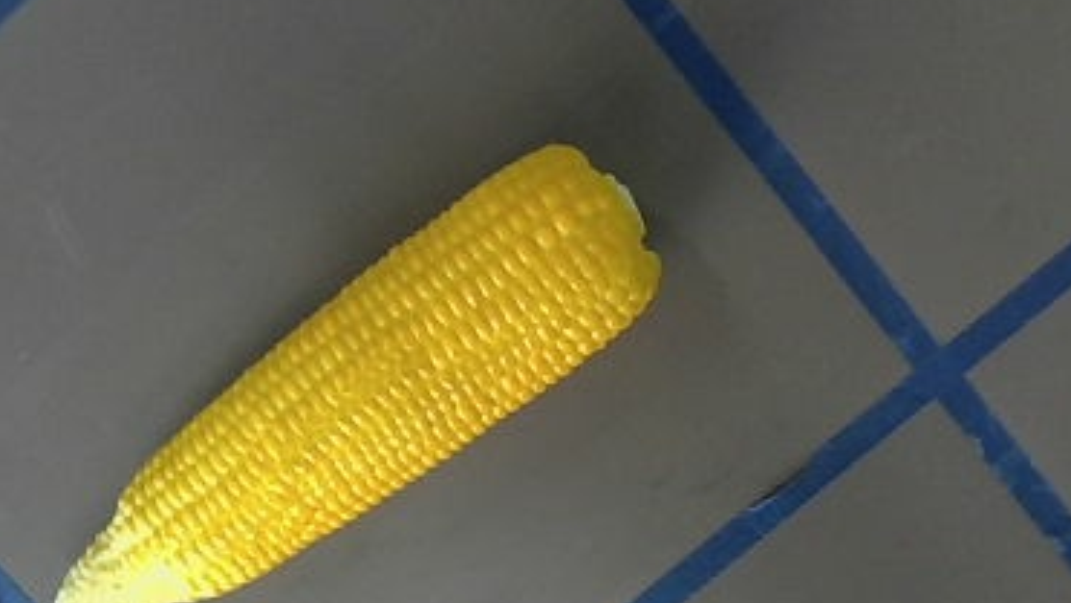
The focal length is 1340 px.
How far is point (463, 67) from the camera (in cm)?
35.9
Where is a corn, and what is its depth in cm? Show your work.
Position in the image: (529, 275)
Edges: (293, 336), (403, 487)
Apparent size = √((403 - 293)² + (487 - 336)²) = 187 px
Real size ≈ 4.7 cm
Depth = focal length × real size / apparent size = 1340 × 4.7 / 187 = 33.7 cm
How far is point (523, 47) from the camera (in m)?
0.36
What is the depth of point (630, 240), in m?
0.33
